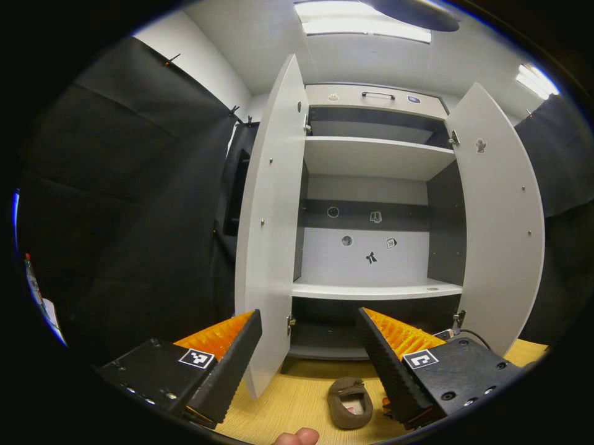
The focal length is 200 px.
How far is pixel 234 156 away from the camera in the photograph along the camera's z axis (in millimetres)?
934

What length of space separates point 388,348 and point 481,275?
0.44m

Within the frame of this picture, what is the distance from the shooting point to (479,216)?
329 mm

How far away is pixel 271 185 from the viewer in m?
0.29

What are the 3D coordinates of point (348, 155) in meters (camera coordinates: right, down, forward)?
(0.157, -0.242, 0.576)

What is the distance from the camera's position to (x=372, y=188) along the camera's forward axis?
689mm

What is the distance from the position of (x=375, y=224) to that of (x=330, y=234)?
0.567 ft

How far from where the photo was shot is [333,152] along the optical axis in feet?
1.86

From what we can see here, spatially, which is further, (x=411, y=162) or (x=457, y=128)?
(x=411, y=162)

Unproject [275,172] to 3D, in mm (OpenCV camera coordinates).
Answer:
(-36, -91, 310)

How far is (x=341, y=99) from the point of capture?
552mm

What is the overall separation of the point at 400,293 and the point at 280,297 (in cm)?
28.8

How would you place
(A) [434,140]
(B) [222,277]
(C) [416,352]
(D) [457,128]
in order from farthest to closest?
(B) [222,277], (A) [434,140], (D) [457,128], (C) [416,352]

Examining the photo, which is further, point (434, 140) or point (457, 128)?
point (434, 140)

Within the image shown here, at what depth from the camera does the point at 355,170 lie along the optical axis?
2.215ft

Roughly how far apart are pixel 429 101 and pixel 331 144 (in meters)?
0.47

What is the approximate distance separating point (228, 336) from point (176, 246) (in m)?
0.72

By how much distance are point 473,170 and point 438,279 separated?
42.8 centimetres

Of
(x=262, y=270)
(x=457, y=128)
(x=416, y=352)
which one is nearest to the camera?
(x=416, y=352)

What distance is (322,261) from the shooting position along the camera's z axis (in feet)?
2.33

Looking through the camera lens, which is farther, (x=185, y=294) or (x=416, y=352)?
(x=185, y=294)

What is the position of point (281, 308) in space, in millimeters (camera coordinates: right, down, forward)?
(-35, 201, 374)

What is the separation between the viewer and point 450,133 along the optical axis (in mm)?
424
